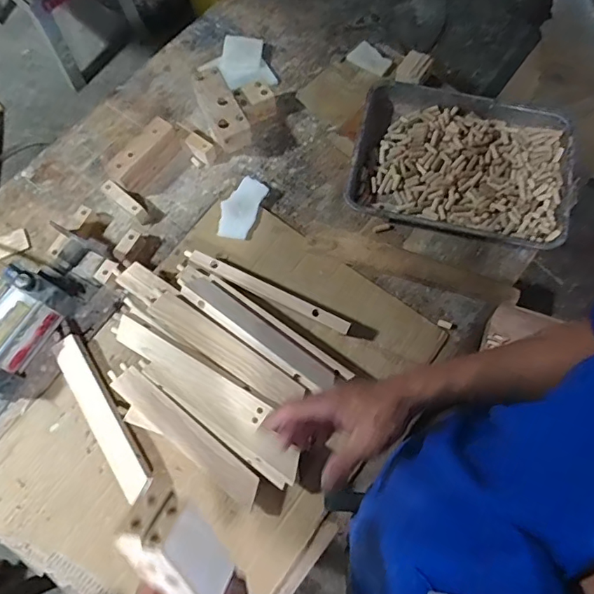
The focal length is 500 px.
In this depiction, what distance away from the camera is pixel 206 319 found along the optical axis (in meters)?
0.785

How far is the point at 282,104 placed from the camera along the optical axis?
1.016 metres

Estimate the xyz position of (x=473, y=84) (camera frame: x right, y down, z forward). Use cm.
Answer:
(67.6, -81.5, 191.9)

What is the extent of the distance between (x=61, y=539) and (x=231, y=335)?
0.396m

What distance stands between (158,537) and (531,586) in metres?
0.249

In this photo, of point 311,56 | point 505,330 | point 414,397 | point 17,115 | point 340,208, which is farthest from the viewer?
point 17,115

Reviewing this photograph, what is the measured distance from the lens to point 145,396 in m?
0.786

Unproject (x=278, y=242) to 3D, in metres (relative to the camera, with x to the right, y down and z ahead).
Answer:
(-0.033, -0.097, 0.904)

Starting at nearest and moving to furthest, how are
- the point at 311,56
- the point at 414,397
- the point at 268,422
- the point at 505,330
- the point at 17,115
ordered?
the point at 414,397 → the point at 268,422 → the point at 311,56 → the point at 505,330 → the point at 17,115

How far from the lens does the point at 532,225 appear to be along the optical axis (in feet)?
2.804

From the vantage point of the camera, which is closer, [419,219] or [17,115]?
[419,219]

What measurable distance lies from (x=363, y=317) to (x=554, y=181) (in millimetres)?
421

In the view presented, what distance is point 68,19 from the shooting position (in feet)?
7.402

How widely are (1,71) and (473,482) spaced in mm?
2521

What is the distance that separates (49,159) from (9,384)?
0.470m

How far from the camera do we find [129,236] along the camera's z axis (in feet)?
2.965

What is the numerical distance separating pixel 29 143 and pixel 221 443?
1740mm

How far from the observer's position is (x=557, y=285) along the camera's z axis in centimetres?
160.1

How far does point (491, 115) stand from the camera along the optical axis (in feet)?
3.070

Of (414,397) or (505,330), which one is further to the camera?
(505,330)

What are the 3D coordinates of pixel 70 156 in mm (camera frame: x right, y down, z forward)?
(-452, -280, 1023)

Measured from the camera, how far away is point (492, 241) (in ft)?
2.845
